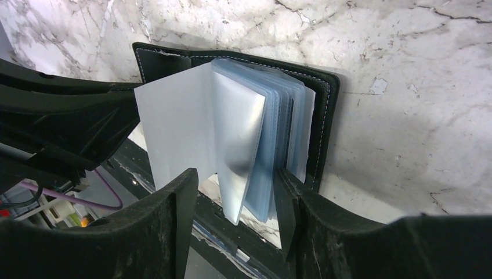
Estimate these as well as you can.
(1) What's the spacing between the jaw tips and the card holder at (163, 61)?
A. 11.4 cm
B. 22.2 cm
Solution: A.
